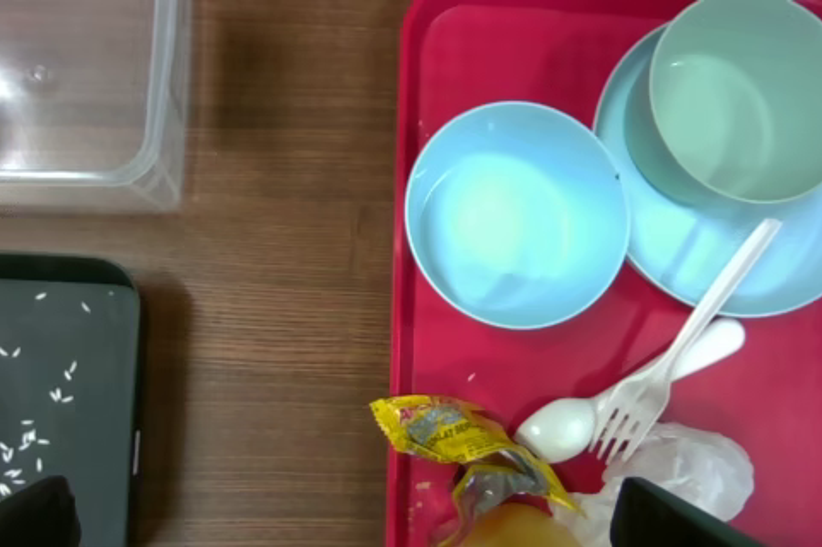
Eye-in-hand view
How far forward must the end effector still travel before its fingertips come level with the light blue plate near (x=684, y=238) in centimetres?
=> That'd be 25.0 cm.
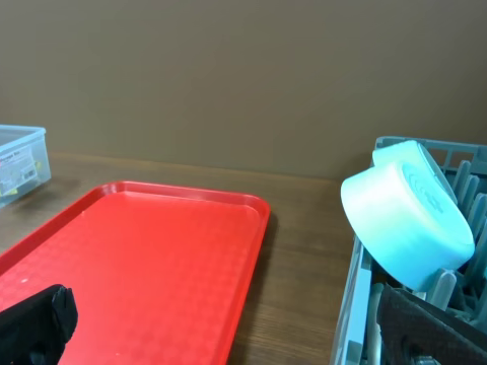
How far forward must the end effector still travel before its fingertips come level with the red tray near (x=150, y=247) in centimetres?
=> That'd be 27.8 cm.
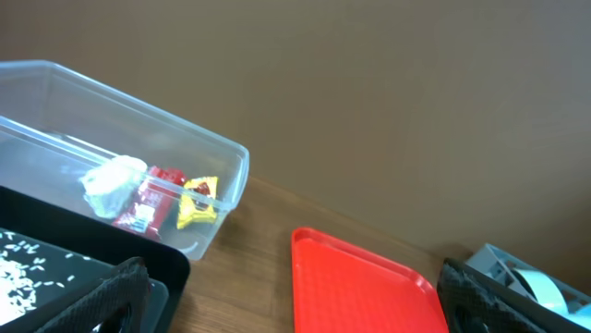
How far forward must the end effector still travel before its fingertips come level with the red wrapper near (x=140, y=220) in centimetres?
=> That'd be 19.8 cm.
